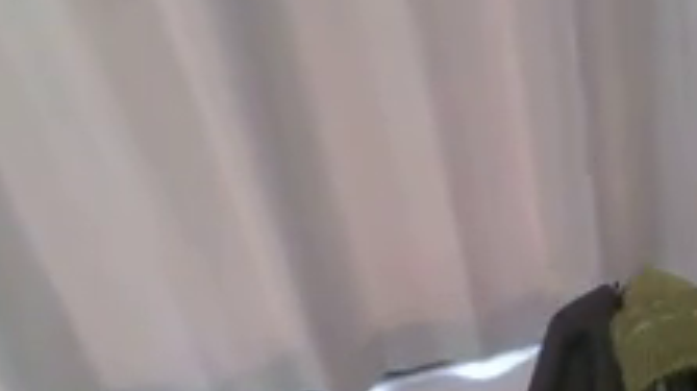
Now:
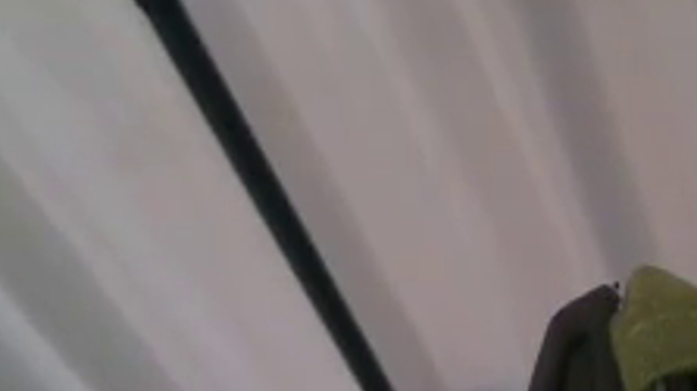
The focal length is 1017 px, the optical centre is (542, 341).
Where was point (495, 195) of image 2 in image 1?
[168, 166]
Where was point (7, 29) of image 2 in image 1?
out of view
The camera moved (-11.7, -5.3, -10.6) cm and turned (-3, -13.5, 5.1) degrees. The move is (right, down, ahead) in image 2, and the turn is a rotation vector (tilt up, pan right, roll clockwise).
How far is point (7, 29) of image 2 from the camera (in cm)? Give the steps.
Same point in image 1: out of view, so can't triangulate
Depth by eye ≈ 120.9 cm
